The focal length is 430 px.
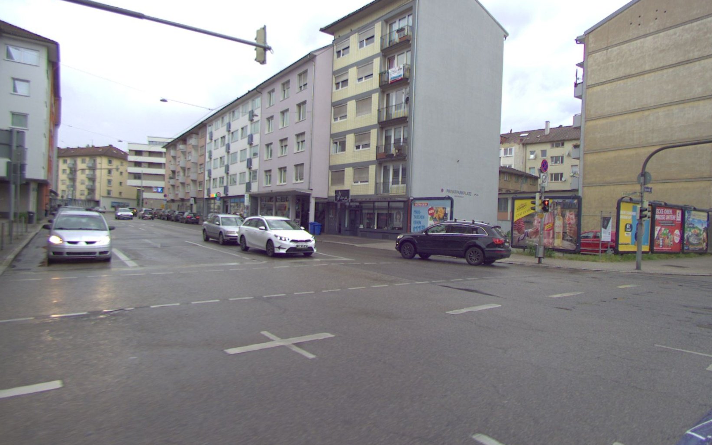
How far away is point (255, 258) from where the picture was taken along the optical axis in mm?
16044

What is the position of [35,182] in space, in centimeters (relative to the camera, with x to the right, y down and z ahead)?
(-2956, -359, 3954)

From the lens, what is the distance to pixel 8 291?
8.69 m

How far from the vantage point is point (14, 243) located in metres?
17.9

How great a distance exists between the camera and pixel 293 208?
4143cm

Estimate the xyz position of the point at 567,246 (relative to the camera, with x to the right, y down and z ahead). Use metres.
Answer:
(10.94, 1.22, 22.30)

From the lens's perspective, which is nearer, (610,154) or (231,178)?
(610,154)

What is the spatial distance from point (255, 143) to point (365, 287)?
139 feet

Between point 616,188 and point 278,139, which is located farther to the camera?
point 278,139

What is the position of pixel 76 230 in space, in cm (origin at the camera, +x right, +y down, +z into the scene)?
(-865, 24, 1325)

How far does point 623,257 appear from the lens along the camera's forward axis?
22.4m

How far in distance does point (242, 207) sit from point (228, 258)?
3944 centimetres

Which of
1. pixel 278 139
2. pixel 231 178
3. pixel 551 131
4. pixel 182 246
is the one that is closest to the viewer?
pixel 182 246

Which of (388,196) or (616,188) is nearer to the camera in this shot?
(388,196)

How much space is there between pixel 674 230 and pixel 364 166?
21.1m

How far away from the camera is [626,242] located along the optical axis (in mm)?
22637

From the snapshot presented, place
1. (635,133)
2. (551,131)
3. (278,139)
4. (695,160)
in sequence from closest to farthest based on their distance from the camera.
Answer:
(695,160), (635,133), (278,139), (551,131)

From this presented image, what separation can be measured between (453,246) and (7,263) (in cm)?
1490

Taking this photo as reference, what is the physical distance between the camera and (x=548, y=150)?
7413cm

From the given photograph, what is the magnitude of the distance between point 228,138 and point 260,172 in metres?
13.0

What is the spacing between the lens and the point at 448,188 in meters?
33.5

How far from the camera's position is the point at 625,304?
891 cm

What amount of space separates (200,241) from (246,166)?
29.5m
